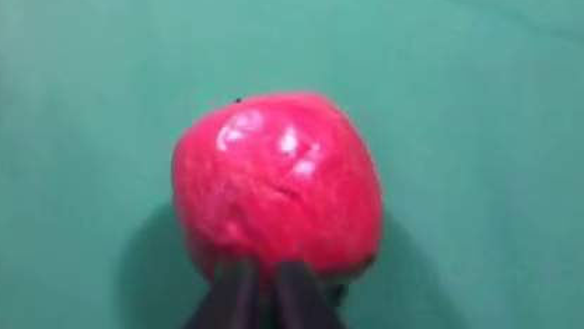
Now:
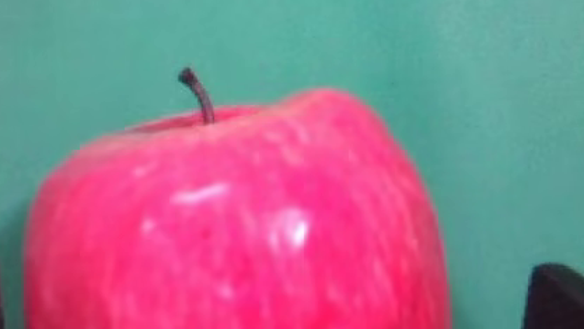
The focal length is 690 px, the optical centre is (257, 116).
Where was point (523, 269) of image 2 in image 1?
[434, 207]
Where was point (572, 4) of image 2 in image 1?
[437, 73]
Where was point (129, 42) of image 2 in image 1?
hidden
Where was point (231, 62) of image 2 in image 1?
hidden
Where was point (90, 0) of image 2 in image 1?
[191, 99]
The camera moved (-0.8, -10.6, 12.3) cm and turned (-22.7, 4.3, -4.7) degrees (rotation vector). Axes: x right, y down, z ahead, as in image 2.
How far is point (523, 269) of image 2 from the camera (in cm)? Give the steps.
In image 1: (434, 207)
Lens distortion: small
With the camera's turn undone = (434, 207) rotated by (22.7, -4.3, 4.7) degrees = (386, -58)
Shift in y = -58 - 269 = -327 px
Pixels from centre = -58 - 116 = -174 px
Depth = (focal length * move down - pixels from centre * move ahead) / shift = (690 * (-10.6) - (-174) * 12.3) / (-327) = (-7314 - (-2140.2)) / (-327) = -5173.8 / (-327) = 15.8 cm
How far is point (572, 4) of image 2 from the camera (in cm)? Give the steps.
In image 1: (437, 73)
Lens distortion: small
With the camera's turn undone = (437, 73) rotated by (22.7, -4.3, 4.7) degrees = (413, -206)
Shift in y = -206 - 4 = -210 px
Pixels from centre = -206 - 116 = -322 px
Depth = (focal length * move down - pixels from centre * move ahead) / shift = (690 * (-10.6) - (-322) * 12.3) / (-210) = (-7314 - (-3960.6)) / (-210) = -3353.4 / (-210) = 16.0 cm
